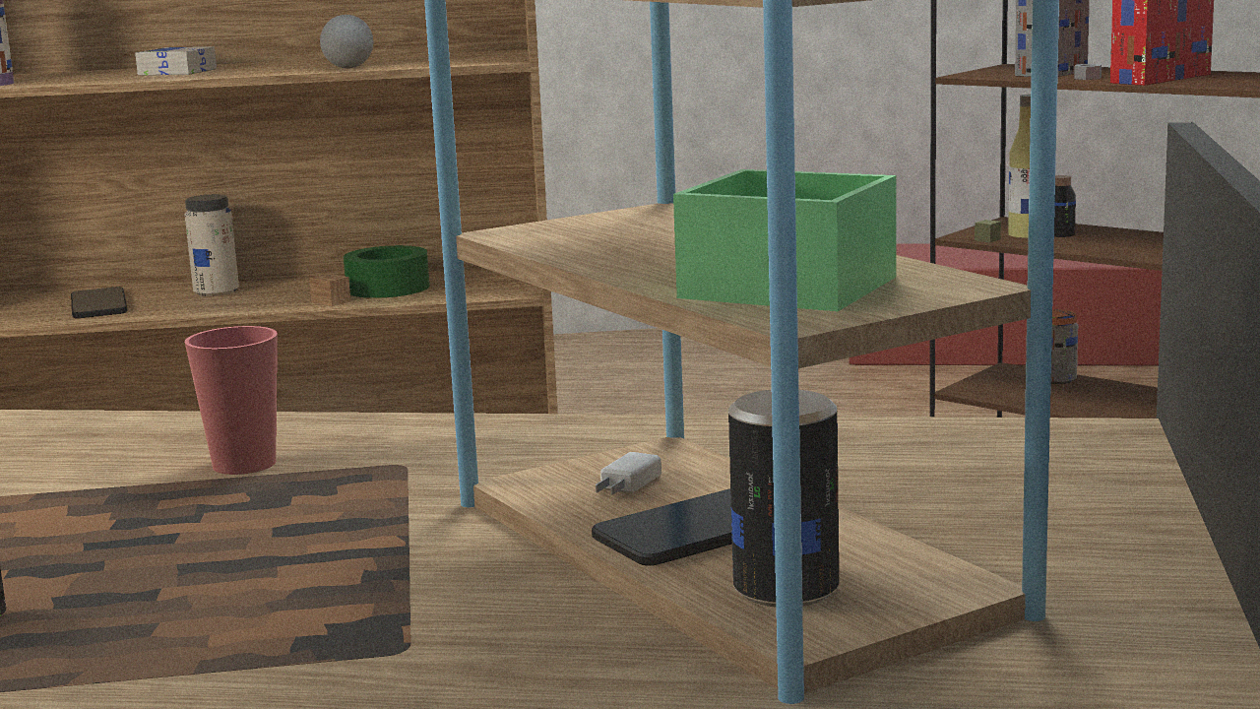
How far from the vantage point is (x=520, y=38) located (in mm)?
2354

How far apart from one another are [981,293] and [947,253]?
326.8 cm

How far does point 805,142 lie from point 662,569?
3467mm

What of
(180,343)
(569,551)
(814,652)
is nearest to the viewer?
(814,652)

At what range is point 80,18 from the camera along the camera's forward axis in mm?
2305

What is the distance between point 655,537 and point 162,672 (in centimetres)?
32.7

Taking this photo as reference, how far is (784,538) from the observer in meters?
0.935

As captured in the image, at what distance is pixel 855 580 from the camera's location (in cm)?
108.3

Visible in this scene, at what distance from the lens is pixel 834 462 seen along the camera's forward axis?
103.7 cm

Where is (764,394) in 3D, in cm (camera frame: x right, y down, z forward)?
(8.3, 2.5, 106.1)

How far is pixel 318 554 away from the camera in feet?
3.974

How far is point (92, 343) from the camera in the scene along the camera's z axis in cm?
241.9

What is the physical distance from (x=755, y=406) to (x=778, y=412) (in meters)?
0.121

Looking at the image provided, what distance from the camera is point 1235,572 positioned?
1079 mm

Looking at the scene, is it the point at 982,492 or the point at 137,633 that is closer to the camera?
the point at 137,633

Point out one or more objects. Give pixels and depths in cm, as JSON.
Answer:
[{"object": "cup", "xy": [236, 395], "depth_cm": 137.0}, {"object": "bin", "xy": [827, 238], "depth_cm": 96.3}]

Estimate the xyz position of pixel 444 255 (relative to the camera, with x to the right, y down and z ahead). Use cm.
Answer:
(-13.5, -7.2, 124.7)

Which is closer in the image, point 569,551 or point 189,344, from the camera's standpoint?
point 569,551
